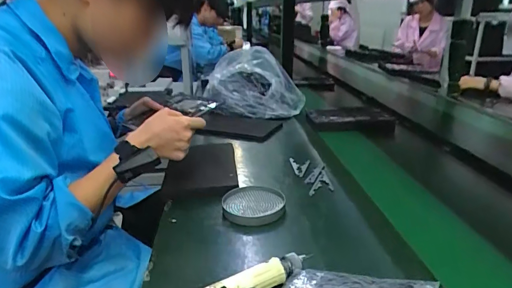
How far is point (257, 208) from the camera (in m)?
0.661
